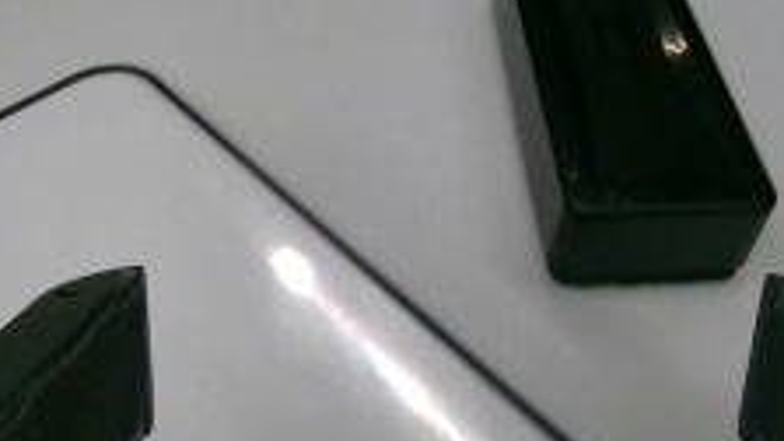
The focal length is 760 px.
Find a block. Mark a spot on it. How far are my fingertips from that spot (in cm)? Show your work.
Where the fingertips would meet: at (429, 296), depth ≈ 11.2 cm
Block: at (624, 78), depth ≈ 19.5 cm
Ahead = object depth − fingertip depth = 19.5 − 11.2 = 8.3 cm
Right of the fingertips ≈ 5.7 cm
Down from the fingertips ≈ -5.1 cm
Distance = √(ahead² + right² + down²) = √(8.3² + 5.7² + (-5.1)²) = 11.3 cm
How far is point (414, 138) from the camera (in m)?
0.222
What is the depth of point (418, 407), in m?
0.167
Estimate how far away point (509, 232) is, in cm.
20.0
